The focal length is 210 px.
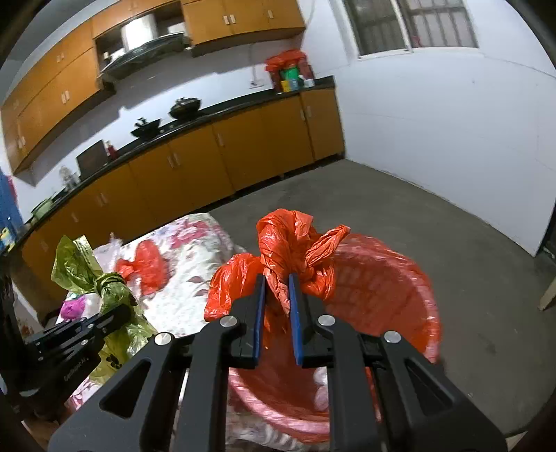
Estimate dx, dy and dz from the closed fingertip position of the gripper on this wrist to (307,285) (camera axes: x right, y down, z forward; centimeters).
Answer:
(1.7, 0.1, 0.1)

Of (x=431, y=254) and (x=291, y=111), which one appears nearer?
(x=431, y=254)

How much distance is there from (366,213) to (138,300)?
1230mm

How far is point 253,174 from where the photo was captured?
1.799 m

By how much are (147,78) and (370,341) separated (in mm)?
2476

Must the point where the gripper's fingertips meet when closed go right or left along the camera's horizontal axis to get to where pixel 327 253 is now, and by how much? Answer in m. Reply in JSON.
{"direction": "right", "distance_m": 0.031}

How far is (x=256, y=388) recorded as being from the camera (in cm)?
19.2

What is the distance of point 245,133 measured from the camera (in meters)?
1.615

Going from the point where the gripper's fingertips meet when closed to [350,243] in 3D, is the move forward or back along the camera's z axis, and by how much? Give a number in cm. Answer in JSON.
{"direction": "forward", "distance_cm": 20.5}

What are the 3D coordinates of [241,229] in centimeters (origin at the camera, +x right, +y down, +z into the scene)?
(-24.3, 2.5, 143.4)

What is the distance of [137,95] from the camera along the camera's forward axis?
1.514 m

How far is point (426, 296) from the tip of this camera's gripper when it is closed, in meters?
0.213

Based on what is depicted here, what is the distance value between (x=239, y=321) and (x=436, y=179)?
1528 mm

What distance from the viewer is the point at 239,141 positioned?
163.0 cm

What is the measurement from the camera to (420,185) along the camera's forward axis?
1277 millimetres

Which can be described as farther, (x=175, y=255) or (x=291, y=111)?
(x=291, y=111)

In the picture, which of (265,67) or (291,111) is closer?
(291,111)

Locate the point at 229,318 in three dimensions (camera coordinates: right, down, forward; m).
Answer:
(-0.019, 0.037, 0.078)

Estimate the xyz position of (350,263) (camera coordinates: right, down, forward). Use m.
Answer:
(0.116, 0.060, 0.327)

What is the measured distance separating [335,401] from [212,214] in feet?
5.879

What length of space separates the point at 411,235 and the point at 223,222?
1265mm

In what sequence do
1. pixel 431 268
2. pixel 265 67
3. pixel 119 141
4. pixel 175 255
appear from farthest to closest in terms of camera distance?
pixel 265 67
pixel 119 141
pixel 431 268
pixel 175 255

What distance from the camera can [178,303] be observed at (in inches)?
12.26

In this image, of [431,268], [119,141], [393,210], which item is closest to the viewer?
[431,268]

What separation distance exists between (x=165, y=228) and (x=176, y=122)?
154.1 centimetres

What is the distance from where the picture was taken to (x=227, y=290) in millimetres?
132

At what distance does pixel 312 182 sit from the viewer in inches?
69.69
